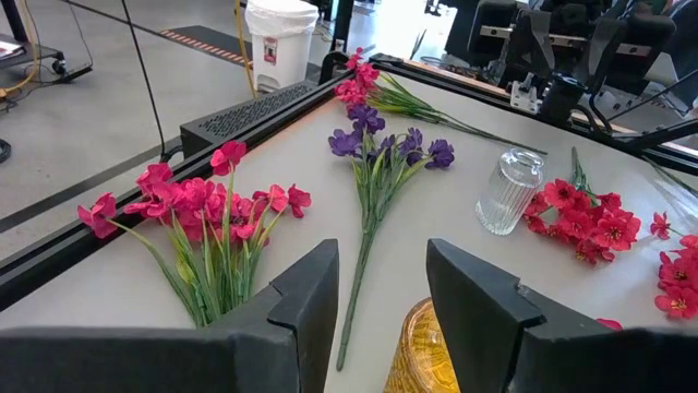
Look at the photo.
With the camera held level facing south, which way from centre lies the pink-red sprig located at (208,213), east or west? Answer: east
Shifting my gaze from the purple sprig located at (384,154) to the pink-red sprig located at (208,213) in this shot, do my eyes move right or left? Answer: left
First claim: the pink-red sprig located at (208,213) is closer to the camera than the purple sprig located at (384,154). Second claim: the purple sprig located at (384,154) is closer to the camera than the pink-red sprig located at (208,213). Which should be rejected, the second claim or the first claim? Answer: the second claim
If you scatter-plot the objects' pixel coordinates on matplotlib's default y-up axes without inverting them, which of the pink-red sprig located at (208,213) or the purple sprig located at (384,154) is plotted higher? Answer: the pink-red sprig
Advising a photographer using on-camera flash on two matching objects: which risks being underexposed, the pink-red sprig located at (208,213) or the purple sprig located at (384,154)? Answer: the purple sprig
